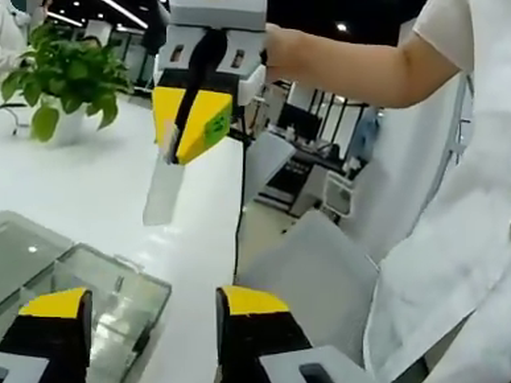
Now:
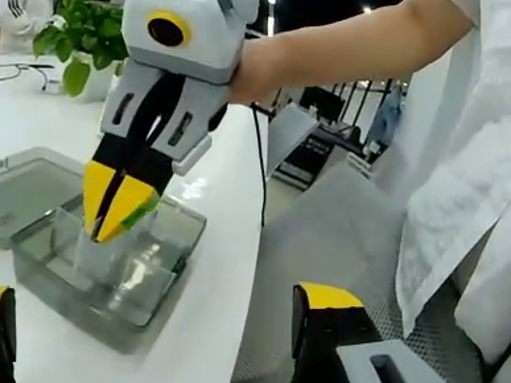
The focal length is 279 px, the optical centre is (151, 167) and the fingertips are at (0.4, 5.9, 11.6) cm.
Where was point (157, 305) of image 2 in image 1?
[122, 379]
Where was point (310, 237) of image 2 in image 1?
[282, 287]
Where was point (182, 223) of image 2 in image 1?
[147, 291]
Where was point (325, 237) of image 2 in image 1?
[295, 293]
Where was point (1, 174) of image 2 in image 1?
out of view
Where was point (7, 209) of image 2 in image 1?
out of view
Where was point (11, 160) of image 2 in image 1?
out of view
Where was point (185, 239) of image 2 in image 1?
[150, 307]
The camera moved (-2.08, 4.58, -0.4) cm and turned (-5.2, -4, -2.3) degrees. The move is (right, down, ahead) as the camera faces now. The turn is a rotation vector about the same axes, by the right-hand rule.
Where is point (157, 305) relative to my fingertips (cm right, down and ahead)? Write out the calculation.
Match in image 1: (122, 379)
Lens distortion: too large to triangulate
Depth ~ 18.6 cm
Right of the camera ~ 0.5 cm
Down from the camera ~ 10.1 cm
Offset = (right, down, depth) - fingertips = (0.5, 10.1, 18.6) - (0.4, 5.9, 11.6) = (0.1, 4.2, 7.0) cm
Would the fingertips close on that exact spot? no
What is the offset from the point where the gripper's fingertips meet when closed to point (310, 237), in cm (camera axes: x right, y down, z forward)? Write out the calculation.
Match in image 1: (282, 287)
Lens distortion: too large to triangulate
Depth ~ 28.6 cm
Right of the camera ~ 19.1 cm
Down from the camera ~ 8.3 cm
Offset = (right, down, depth) - fingertips = (19.1, 8.3, 28.6) - (0.4, 5.9, 11.6) = (18.7, 2.4, 17.0) cm
Would the fingertips close on that exact spot? no
